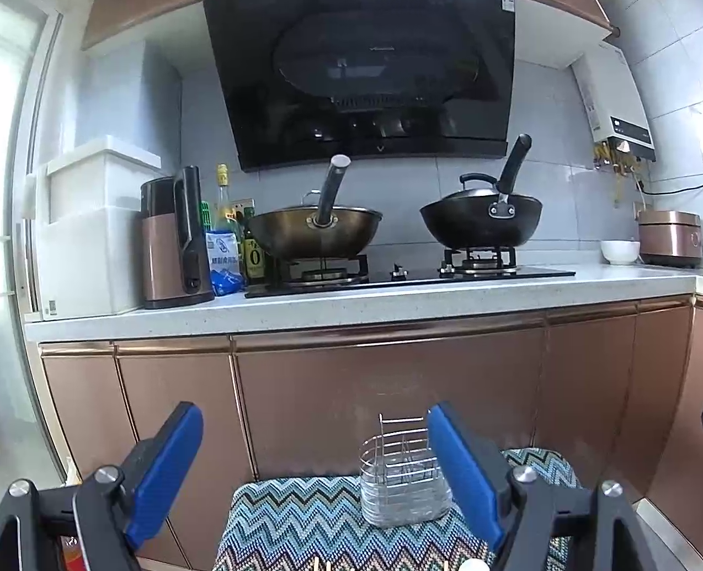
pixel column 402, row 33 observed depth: 712mm
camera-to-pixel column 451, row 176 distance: 1098mm
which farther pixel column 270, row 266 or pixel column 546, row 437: Pixel column 270, row 266
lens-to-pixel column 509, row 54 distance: 773mm
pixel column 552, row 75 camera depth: 1064mm
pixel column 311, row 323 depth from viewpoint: 536mm
